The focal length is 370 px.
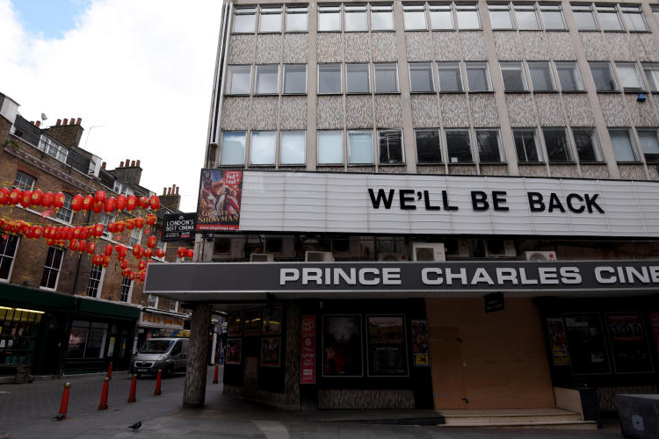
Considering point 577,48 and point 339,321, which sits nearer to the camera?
point 339,321

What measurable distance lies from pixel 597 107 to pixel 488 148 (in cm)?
503

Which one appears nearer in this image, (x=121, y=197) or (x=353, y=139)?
(x=121, y=197)

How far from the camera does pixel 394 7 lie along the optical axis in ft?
53.9

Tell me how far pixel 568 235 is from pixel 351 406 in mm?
9086

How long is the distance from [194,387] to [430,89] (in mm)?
14129

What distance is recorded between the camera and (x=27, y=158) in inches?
746

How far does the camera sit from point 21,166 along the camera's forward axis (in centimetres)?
1884

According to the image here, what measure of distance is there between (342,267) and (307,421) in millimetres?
4374

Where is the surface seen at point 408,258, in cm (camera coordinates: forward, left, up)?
(1268, -271, -133)

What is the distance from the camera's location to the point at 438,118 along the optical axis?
47.8ft

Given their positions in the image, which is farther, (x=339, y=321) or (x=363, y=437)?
(x=339, y=321)

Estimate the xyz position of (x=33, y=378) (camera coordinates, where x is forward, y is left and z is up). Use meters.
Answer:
(18.72, 15.04, -8.09)

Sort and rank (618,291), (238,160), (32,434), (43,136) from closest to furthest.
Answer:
1. (32,434)
2. (618,291)
3. (238,160)
4. (43,136)

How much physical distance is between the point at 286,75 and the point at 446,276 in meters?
10.4

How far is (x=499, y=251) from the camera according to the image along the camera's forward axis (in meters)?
12.8

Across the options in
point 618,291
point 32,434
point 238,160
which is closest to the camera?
point 32,434

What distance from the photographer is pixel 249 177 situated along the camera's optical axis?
12334 mm

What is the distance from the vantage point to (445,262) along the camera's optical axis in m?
10.5

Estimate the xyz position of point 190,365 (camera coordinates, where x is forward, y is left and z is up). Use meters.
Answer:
(11.99, 4.53, -4.74)

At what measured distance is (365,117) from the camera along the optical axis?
14.5 metres

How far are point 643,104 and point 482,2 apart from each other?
8.05m

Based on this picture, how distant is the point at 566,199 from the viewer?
42.1ft
